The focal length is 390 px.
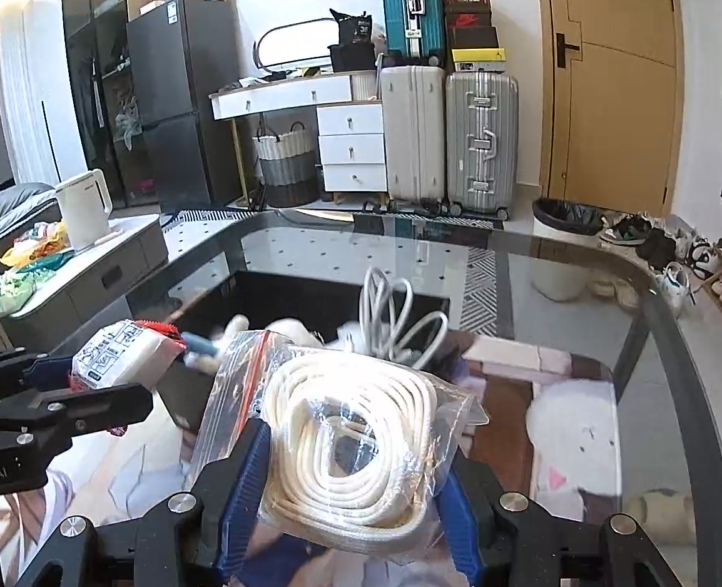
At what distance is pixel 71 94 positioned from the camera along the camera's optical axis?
2.062 m

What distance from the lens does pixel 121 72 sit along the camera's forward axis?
1976 mm

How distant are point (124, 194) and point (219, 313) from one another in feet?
9.719

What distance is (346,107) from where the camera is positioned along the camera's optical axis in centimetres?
179.1

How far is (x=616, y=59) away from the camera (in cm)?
152.7

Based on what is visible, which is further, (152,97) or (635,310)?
(152,97)

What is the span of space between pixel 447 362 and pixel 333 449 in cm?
14.2

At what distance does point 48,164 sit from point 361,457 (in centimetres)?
378.4

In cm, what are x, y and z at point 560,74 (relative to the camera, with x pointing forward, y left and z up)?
(171.7, -112.8, 127.6)

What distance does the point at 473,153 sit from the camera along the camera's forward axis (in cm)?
168.6

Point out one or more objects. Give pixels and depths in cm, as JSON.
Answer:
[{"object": "box", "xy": [278, 292], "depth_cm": 30.9}, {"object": "bin", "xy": [564, 224], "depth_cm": 102.7}]

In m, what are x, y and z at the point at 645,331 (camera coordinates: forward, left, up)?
(0.340, -0.316, -0.033)

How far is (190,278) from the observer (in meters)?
0.496

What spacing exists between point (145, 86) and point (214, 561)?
8.784ft

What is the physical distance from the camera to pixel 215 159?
2.150 metres

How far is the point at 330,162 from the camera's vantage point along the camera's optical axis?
1.965 m

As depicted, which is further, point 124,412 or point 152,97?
point 152,97

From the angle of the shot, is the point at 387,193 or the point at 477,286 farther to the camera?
the point at 387,193
